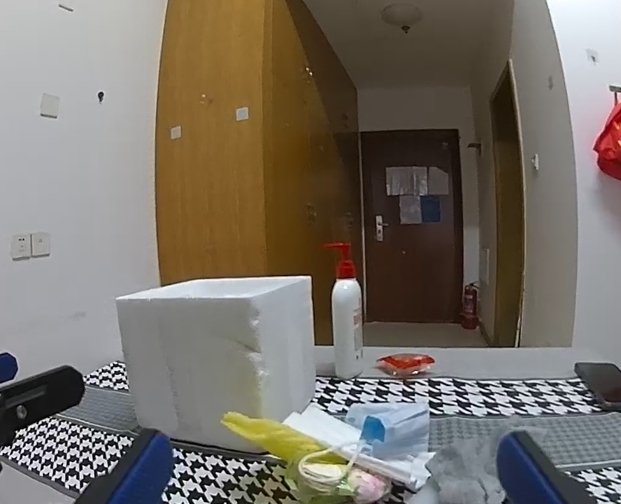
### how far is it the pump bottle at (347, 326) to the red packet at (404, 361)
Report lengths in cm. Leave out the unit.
10.4

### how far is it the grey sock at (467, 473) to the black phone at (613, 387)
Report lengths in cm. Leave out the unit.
31.5

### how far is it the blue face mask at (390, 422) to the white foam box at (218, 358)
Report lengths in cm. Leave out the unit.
17.0

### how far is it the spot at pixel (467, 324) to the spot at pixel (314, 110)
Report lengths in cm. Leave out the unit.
254.5

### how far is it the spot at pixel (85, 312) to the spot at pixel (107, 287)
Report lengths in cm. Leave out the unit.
17.0

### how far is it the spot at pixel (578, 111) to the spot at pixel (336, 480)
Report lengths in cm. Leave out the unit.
156.5

